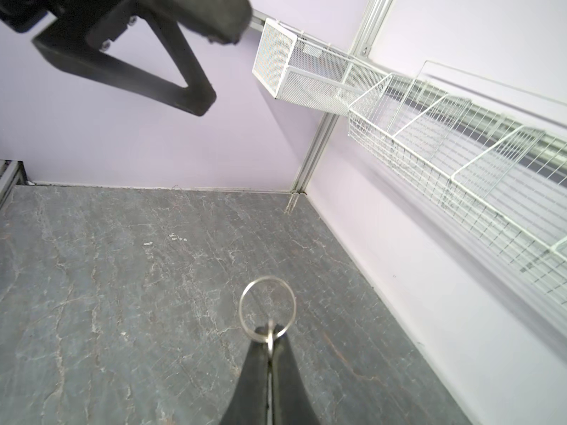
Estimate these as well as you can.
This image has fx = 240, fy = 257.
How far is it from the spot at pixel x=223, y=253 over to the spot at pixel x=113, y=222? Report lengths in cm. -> Between the spot at pixel x=223, y=253 and the spot at pixel x=113, y=222, the distance is 22.2 centimetres.
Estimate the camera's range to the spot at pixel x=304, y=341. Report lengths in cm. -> From the lens, the spot at pixel x=304, y=341 is about 42.3 centimetres away.
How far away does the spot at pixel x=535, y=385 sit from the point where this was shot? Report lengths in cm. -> Relative to the camera, the spot at pixel x=535, y=385 sits at a depth of 40.2 centimetres.
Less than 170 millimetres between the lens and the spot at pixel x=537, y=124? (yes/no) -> No
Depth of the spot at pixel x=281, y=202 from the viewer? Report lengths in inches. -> The range from the camera to the spot at pixel x=281, y=202 is 28.3 inches.
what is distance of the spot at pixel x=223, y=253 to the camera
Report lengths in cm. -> Looking through the camera, the spot at pixel x=223, y=253 is about 49.6 centimetres away.
